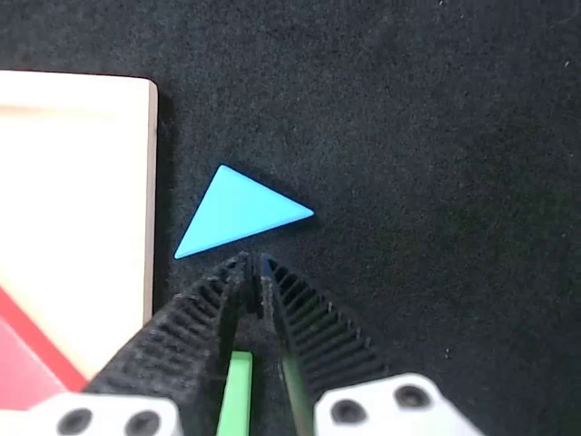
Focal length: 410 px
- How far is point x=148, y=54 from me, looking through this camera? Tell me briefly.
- The distance from the camera to point x=148, y=54 is 13.8 cm.
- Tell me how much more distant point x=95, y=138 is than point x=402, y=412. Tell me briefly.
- The extra depth of point x=95, y=138 over point x=402, y=412 is 6.5 cm.
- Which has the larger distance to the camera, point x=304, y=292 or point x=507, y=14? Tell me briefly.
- For point x=304, y=292 versus point x=507, y=14, the deeper object is point x=507, y=14.
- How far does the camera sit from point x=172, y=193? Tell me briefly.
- The camera's distance to point x=172, y=193 comes out to 14.0 cm.
